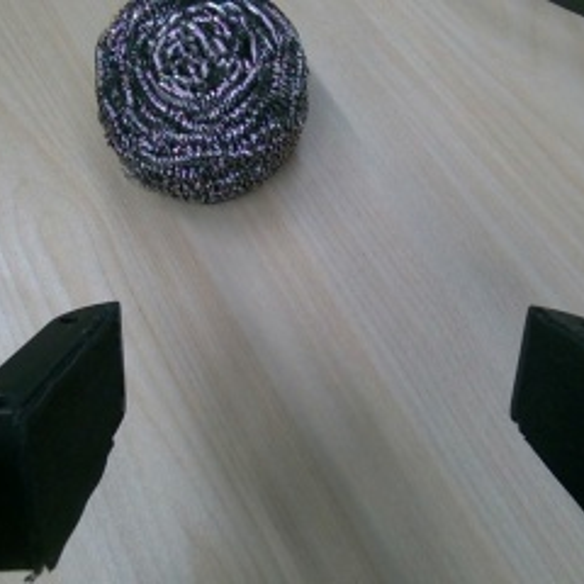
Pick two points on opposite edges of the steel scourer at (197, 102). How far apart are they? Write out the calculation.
True span ≈ 5.6 cm
Edge pixels: (98, 102), (307, 102)
Apparent span = 307 - 98 = 209 px
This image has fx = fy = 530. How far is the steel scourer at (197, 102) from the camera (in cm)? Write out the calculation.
Distance = focal length × true span / apparent span = 530 × 5.6 / 209 = 14.2 cm
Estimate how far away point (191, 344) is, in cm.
15.6
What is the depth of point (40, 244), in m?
0.164
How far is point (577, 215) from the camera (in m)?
0.163
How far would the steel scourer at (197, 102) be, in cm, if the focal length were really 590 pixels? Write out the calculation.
Distance = focal length × true span / apparent span = 590 × 5.6 / 209 = 15.8 cm
